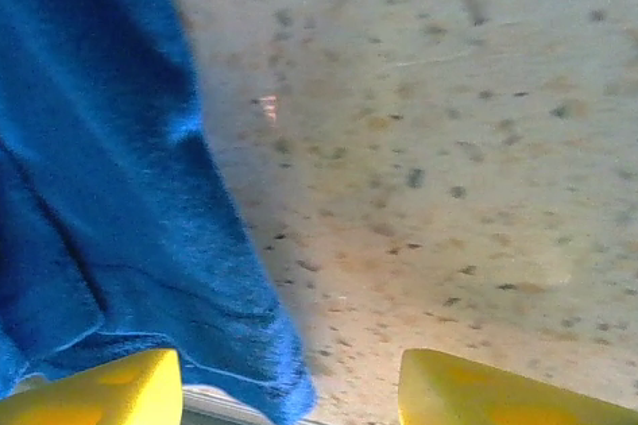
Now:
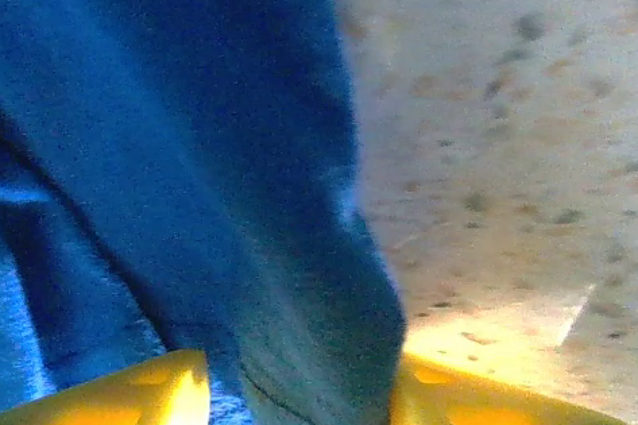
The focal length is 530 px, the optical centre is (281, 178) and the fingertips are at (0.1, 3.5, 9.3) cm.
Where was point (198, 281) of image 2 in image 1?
[108, 222]
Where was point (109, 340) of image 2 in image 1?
[43, 274]
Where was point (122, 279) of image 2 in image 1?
[53, 224]
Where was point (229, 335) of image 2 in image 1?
[141, 272]
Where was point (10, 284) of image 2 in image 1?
out of view
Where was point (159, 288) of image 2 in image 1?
[82, 231]
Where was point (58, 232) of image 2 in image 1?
[5, 183]
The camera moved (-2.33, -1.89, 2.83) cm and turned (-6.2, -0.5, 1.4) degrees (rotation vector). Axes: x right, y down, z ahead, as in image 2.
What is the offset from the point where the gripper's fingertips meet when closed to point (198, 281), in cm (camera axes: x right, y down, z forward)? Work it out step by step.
In image 1: (108, 222)
Lens distortion: small
With the camera's turn undone = (108, 222) rotated by (6.2, 0.5, -1.4) degrees = (114, 169)
Parallax in y = 169 - 281 = -112 px
Pixels from centre = 169 - 178 = -9 px
Depth = (focal length · move down - pixels from centre · move ahead) / parallax = (530 · (-1.89) - (-9) · 2.83) / (-112) = (-1001.7 - (-25.47)) / (-112) = -976.23 / (-112) = 8.7 cm
Right of the camera = (x - centre x) · depth / focal length = (198 - 281) · 8.7 / 530 = -1.4 cm
Down from the camera = (y - centre y) · depth / focal length = (281 - 178) · 8.7 / 530 = 1.7 cm
From the fingertips = (right, down, depth) - fingertips = (-1.4, 1.7, 8.7) - (0.1, 3.5, 9.3) = (-1.5, -1.8, -0.6) cm
Would closing now pinch that exact spot? no
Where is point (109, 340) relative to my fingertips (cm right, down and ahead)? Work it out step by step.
In image 1: (43, 274)
Lens distortion: small
With the camera's turn undone = (43, 274) rotated by (6.2, 0.5, -1.4) degrees = (54, 221)
Parallax in y = 221 - 340 = -119 px
Pixels from centre = 221 - 178 = 43 px
Depth = (focal length · move down - pixels from centre · move ahead) / parallax = (530 · (-1.89) - 43 · 2.83) / (-119) = (-1001.7 - 121.69) / (-119) = -1123.39 / (-119) = 9.4 cm
Right of the camera = (x - centre x) · depth / focal length = (109 - 281) · 9.4 / 530 = -3.1 cm
Down from the camera = (y - centre y) · depth / focal length = (340 - 178) · 9.4 / 530 = 2.9 cm
From the fingertips = (right, down, depth) - fingertips = (-3.1, 2.9, 9.4) - (0.1, 3.5, 9.3) = (-3.2, -0.6, 0.1) cm
Would closing now pinch that exact spot? maybe
